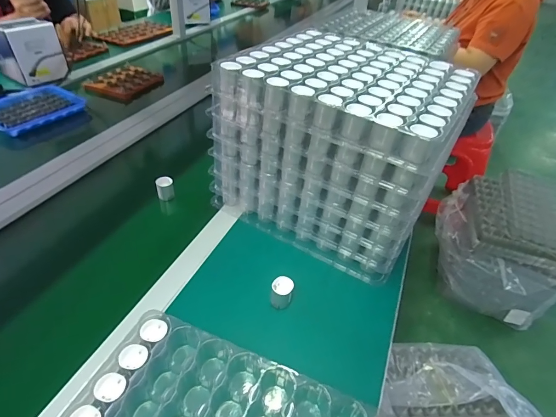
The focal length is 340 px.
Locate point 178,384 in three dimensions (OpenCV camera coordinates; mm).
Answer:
(-105, 187, 365)

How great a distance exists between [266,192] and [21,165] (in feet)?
2.78

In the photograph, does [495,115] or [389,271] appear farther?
[495,115]

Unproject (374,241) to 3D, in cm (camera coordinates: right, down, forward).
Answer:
(14.1, 4.9, 50.6)

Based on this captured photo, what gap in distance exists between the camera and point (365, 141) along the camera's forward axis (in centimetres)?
42.3

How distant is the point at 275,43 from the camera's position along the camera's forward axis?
23.71 inches

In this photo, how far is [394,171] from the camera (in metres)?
0.43

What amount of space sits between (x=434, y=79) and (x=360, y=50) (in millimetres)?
150

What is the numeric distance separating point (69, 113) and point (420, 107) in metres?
0.86

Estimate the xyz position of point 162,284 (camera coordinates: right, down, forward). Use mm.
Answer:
(-167, 111, 501)

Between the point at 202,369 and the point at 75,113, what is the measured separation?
80.1cm

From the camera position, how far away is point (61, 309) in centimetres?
56.1

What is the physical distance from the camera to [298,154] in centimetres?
49.6

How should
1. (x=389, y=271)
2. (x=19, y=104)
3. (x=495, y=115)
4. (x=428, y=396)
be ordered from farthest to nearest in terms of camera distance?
(x=495, y=115)
(x=19, y=104)
(x=428, y=396)
(x=389, y=271)

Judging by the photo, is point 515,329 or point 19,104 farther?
point 515,329

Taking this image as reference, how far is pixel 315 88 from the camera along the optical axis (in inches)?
18.01

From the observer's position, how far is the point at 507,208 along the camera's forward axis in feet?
4.10

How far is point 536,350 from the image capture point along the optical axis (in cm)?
131.9

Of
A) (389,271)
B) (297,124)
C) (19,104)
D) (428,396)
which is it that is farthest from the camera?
(19,104)

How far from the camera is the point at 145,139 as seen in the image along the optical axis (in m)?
1.51

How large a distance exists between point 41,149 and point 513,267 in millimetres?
1586

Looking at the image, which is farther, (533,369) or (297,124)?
(533,369)

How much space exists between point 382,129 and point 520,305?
1247mm
